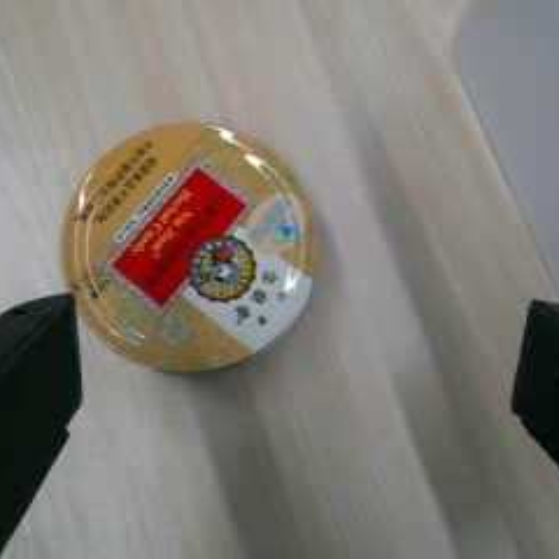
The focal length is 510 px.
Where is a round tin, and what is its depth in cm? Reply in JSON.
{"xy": [189, 248], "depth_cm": 13.8}
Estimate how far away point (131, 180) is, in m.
0.141
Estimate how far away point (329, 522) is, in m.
0.147
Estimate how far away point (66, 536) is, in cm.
14.5
